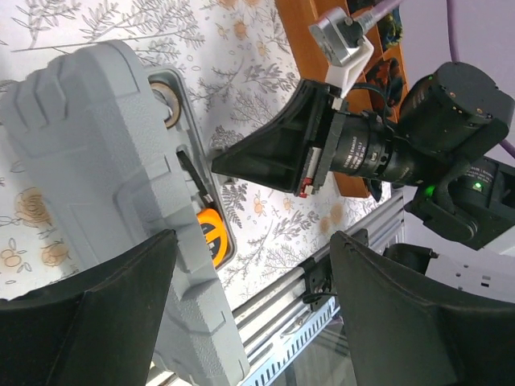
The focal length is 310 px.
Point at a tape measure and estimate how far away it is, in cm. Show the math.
Location: (212, 224)
Opposite edges: (206, 209), (223, 257)
Size in pixels = √((223 - 206)² + (257 - 209)²) = 51 px
Actual size ≈ 5.3 cm
Distance from the camera = focal length · actual size / size in pixels = 310 · 5.3 / 51 = 32.2 cm
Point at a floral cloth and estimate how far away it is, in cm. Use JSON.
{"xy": [228, 44], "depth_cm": 34.6}
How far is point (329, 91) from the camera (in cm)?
26.0
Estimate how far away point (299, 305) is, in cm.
47.3
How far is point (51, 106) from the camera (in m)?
0.14
